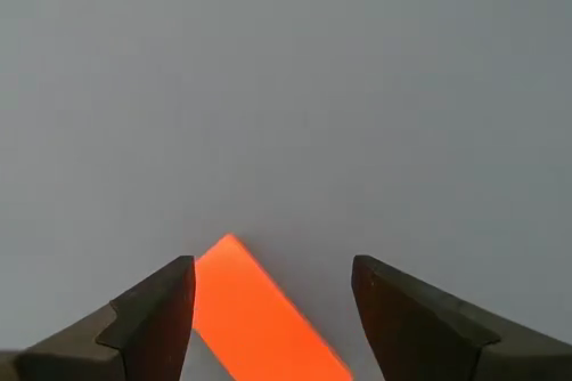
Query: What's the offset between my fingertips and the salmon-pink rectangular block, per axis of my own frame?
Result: 0 cm to the left, 3 cm down, 0 cm back
